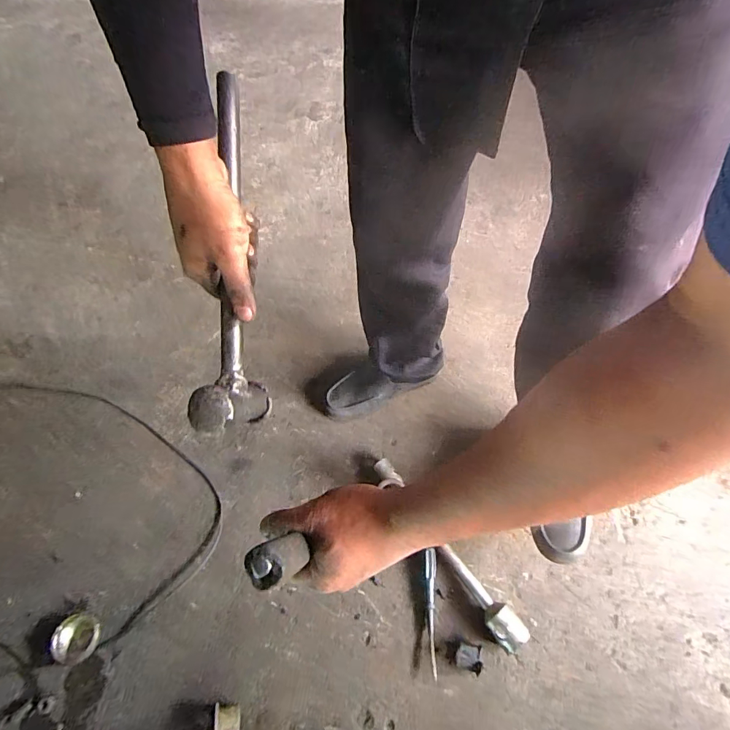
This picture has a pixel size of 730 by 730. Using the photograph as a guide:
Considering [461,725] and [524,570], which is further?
[524,570]

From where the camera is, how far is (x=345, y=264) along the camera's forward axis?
119.8 cm

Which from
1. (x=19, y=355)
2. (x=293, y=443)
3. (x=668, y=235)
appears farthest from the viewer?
(x=19, y=355)

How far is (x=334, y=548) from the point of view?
33.2cm

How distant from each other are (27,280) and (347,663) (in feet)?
4.51

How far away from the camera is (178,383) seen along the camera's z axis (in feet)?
3.33

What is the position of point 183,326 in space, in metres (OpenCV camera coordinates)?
(-0.493, -0.104, 1.113)

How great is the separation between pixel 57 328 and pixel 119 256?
0.30 metres

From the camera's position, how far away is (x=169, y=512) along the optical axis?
84.3 cm

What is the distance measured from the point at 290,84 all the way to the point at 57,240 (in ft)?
3.84

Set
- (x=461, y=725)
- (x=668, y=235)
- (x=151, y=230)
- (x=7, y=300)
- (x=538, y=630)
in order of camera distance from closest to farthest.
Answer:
(x=668, y=235)
(x=461, y=725)
(x=538, y=630)
(x=7, y=300)
(x=151, y=230)

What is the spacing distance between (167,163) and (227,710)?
80.0cm

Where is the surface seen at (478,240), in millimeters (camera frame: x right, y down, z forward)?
(357, -390, 1288)

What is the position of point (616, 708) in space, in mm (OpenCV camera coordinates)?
(410, 561, 670)

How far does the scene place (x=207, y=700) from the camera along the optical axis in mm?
702

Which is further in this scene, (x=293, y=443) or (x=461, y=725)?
(x=293, y=443)

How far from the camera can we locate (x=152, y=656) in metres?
0.74

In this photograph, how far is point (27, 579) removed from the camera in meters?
0.81

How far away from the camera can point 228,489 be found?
0.90 m

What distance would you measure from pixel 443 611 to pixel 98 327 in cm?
110.9

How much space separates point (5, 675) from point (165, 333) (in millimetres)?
751

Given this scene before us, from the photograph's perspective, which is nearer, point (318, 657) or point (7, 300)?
point (318, 657)

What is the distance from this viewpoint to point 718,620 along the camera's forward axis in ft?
2.46
